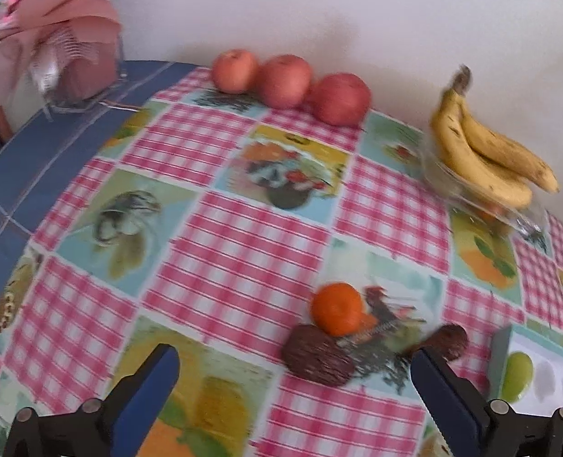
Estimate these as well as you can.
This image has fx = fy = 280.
Seen from the camera, the spot at pixel (198, 72) lies at a depth of 16 inches.
In this photo, of the spot at pixel (196, 142) and the spot at pixel (442, 368), the more distant one is the spot at pixel (196, 142).
The nearer to the camera, of the spot at pixel (309, 159) and the spot at pixel (415, 140), is the spot at pixel (309, 159).
The spot at pixel (442, 368) and the spot at pixel (468, 360) sit about 7 inches from each other.
The spot at pixel (403, 408) sits 7 inches from the camera.
The z-distance from the camera to the spot at pixel (468, 360) is 8 inches.
